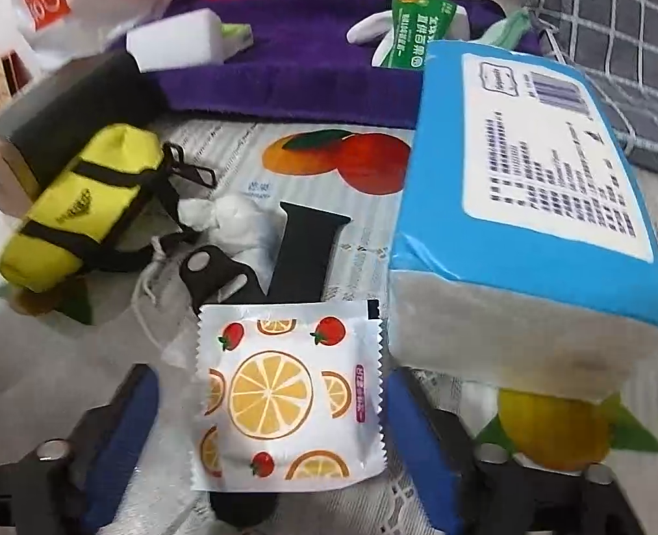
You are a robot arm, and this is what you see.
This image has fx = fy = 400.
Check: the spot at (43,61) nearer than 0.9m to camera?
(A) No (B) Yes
(B) Yes
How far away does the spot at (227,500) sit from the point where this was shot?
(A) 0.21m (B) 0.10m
(B) 0.10m
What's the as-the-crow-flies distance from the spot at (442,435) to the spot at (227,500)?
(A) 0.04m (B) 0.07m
(B) 0.07m
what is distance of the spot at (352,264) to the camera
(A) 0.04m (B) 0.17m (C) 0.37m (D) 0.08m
(B) 0.17m
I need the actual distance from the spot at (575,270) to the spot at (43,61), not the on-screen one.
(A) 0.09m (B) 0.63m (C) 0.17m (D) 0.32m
(B) 0.63m
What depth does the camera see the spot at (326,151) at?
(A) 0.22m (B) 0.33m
(A) 0.22m
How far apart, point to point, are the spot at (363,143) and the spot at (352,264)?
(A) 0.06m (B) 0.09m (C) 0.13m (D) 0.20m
(B) 0.09m
